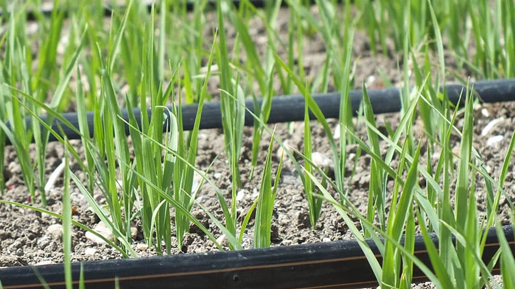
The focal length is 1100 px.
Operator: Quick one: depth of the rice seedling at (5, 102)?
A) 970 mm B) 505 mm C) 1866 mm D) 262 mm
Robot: B
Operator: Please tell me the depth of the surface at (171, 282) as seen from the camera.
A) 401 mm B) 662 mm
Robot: A
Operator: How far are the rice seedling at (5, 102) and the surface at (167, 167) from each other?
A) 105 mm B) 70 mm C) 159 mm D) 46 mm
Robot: A
